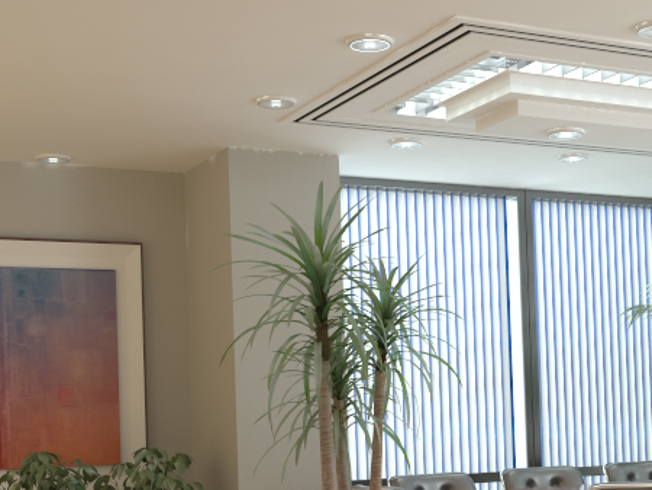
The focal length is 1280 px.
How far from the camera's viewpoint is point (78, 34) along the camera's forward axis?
6.24 m

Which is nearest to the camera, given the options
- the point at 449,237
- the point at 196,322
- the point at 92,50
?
the point at 92,50

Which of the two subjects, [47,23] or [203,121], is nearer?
[47,23]

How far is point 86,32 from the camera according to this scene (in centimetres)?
622

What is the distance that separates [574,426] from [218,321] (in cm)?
337

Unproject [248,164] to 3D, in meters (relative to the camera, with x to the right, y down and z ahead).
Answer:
(-0.50, -0.52, 8.66)

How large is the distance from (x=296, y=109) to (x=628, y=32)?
2185mm

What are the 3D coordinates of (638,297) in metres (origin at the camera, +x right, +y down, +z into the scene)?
(2.67, 0.44, 10.78)

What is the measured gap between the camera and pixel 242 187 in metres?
8.62

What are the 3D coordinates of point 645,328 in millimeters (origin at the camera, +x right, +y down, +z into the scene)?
(2737, 703, 10760)

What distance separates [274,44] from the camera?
6408mm

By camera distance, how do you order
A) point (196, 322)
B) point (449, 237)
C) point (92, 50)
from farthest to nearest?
point (449, 237) → point (196, 322) → point (92, 50)

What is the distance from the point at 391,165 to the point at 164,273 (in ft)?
5.89

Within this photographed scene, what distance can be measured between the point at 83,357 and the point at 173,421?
77cm

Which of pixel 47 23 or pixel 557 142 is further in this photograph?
pixel 557 142

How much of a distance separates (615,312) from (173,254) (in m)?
3.79

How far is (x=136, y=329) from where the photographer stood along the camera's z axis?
911 centimetres

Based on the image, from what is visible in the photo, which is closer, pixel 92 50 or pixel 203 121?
pixel 92 50

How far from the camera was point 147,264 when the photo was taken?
9250 millimetres

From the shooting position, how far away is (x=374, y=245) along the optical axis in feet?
32.2

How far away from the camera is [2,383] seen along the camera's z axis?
8.69 metres

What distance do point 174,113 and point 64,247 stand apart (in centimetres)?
172

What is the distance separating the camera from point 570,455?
10.3m
